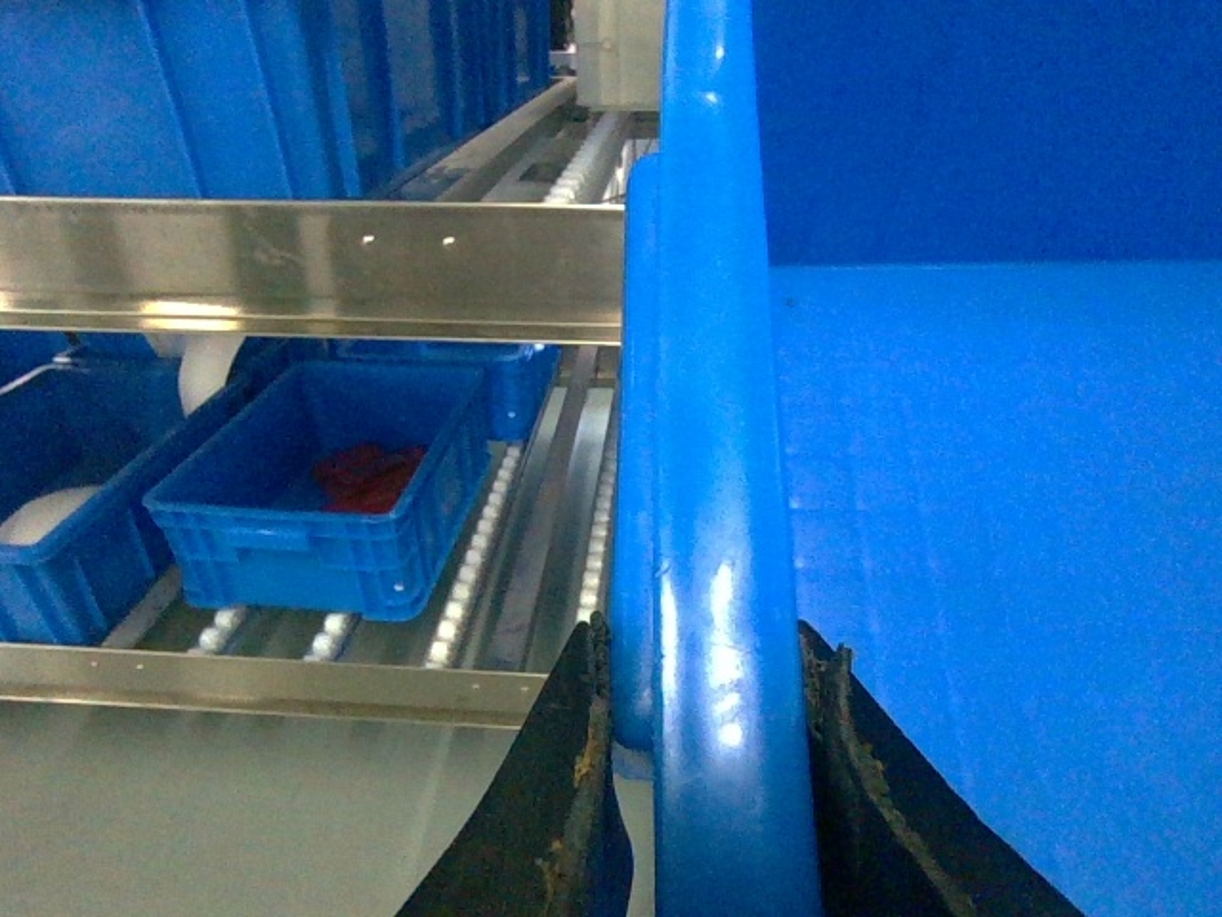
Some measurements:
Where along the depth axis is the blue box seen at (252, 535), counting from the camera? Answer in cm. A rough figure will do. Spell it out. ninety centimetres
How about the blue box seen at (252, 535), does it exceed 20 centimetres across? yep
